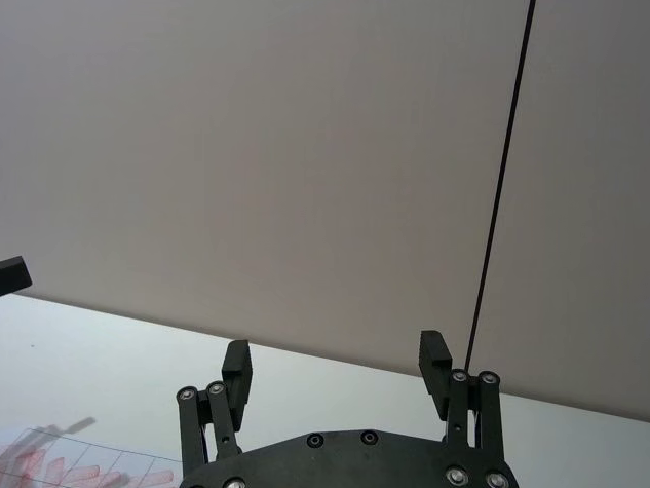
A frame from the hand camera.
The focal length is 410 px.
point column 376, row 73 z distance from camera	0.406m.
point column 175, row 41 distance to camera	0.449m.
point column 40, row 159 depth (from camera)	0.535m.
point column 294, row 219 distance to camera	0.471m.
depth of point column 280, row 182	0.464m.
